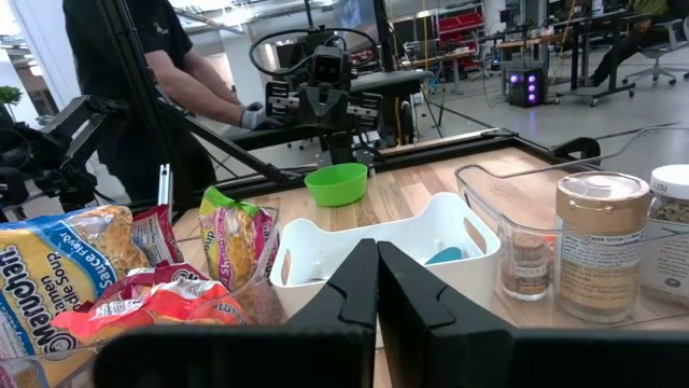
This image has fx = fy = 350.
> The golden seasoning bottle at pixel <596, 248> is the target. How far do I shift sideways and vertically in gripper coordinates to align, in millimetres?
right by 182 millimetres, then down by 75 millimetres
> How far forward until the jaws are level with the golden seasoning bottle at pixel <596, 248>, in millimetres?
roughly 137 millimetres
